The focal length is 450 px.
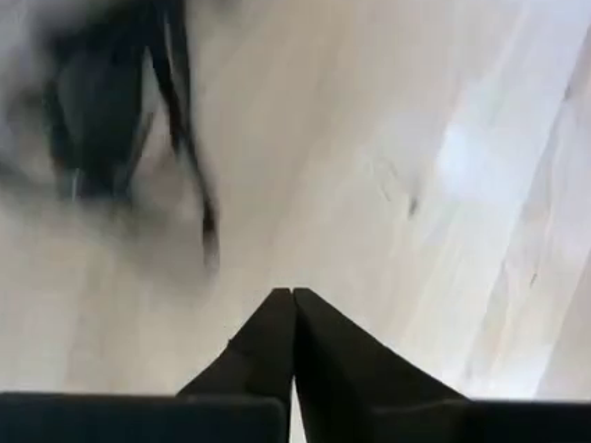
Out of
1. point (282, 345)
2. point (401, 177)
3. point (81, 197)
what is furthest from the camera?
point (401, 177)

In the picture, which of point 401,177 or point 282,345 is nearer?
point 282,345

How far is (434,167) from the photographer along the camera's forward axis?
151 millimetres

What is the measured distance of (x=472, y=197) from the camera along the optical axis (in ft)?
0.529

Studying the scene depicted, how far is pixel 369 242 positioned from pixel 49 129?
0.315 feet

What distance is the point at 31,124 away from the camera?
9.6 centimetres

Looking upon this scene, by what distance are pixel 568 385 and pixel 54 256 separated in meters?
0.217

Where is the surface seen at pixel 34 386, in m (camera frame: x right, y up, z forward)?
(-0.066, -0.042, 0.106)

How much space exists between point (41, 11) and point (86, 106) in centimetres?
2.2

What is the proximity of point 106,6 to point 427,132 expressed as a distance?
0.099 metres

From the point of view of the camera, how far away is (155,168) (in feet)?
0.362

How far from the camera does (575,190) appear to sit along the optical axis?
185 mm

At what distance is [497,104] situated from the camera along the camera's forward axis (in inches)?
6.23

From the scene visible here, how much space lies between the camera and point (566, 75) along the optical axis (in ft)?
0.559

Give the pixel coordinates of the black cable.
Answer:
(104, 118)

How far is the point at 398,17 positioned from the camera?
5.30 inches

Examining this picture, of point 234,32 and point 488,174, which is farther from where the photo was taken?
point 488,174

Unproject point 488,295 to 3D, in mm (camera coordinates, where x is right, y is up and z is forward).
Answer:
(71, -28, 175)
